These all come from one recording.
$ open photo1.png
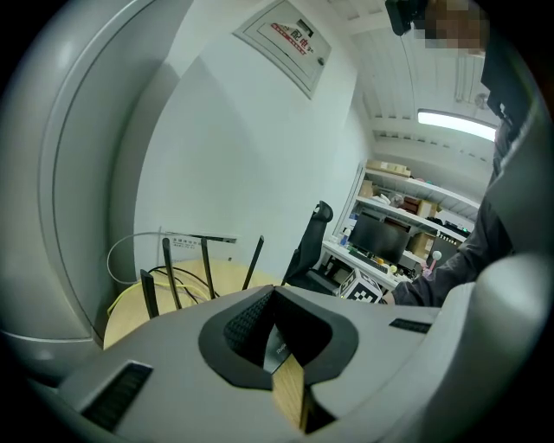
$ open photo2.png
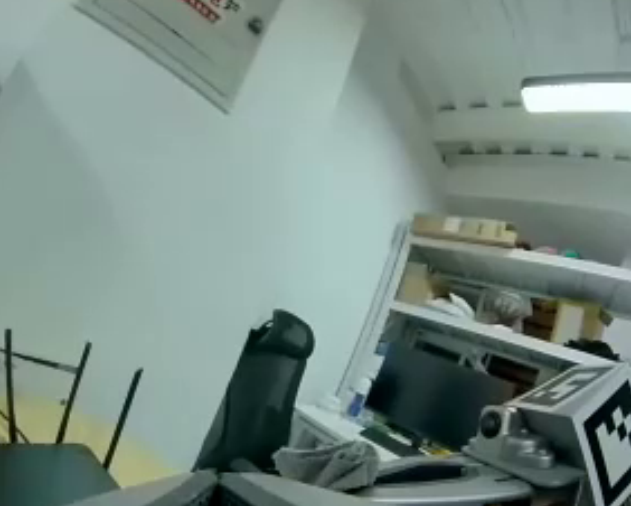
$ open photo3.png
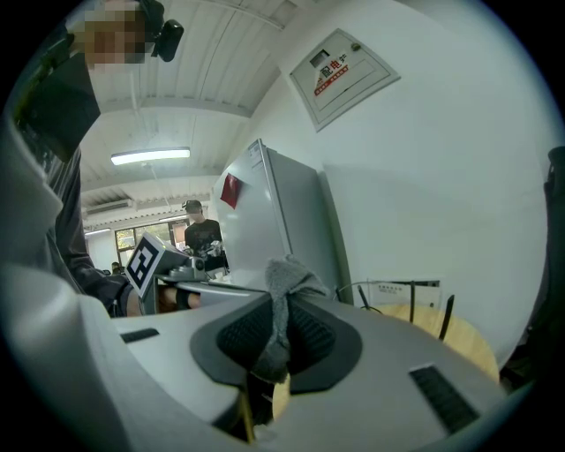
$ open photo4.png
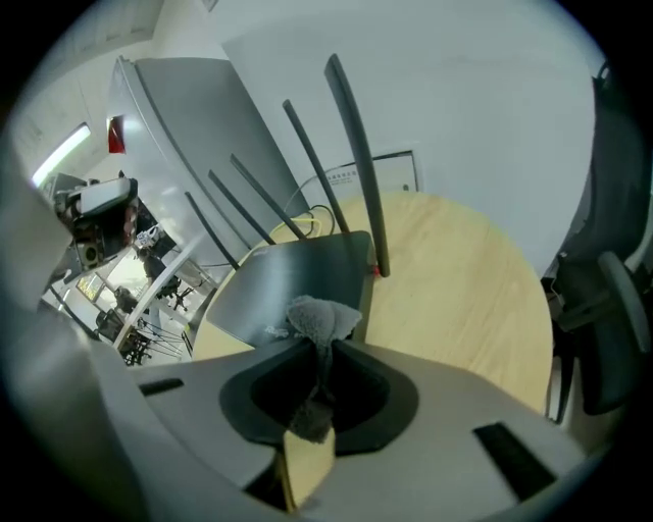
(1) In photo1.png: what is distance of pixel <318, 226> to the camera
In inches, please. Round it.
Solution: 47
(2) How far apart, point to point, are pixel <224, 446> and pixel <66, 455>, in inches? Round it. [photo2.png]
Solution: 30
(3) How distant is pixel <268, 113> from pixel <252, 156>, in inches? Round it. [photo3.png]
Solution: 48
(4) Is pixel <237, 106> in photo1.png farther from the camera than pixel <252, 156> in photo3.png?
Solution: No
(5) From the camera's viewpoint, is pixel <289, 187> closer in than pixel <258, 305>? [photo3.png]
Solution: No
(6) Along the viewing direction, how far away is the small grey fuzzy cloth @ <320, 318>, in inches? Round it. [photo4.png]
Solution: 4
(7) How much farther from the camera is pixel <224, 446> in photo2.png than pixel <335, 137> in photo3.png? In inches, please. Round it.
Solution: 19
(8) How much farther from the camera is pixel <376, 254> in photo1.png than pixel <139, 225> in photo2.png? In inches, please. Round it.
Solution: 21
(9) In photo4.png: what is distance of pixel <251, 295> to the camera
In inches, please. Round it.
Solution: 8
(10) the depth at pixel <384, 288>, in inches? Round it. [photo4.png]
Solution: 7
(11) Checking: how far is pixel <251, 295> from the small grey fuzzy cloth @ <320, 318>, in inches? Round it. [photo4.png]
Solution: 6
